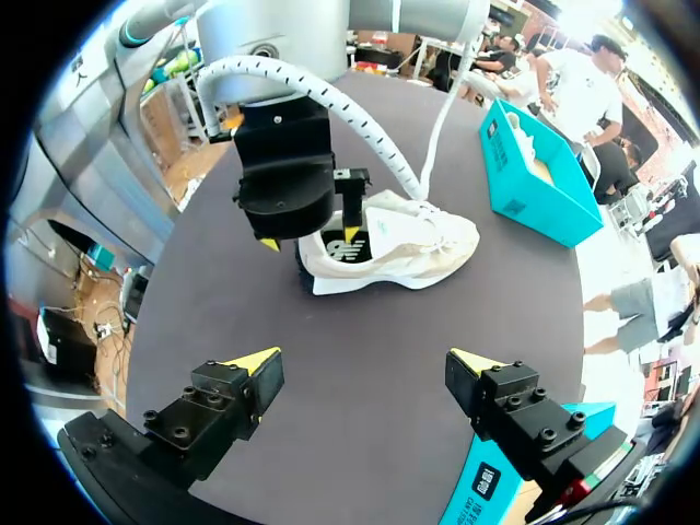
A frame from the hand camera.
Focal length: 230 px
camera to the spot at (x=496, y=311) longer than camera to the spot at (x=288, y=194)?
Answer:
yep
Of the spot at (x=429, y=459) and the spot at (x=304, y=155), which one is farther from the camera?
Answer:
the spot at (x=429, y=459)
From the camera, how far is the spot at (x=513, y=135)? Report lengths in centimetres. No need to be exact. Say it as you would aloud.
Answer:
thirty-seven centimetres
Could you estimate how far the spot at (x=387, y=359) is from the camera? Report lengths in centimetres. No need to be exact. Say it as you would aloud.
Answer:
thirty-two centimetres
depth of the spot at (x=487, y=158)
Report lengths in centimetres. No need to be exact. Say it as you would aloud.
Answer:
fifty centimetres
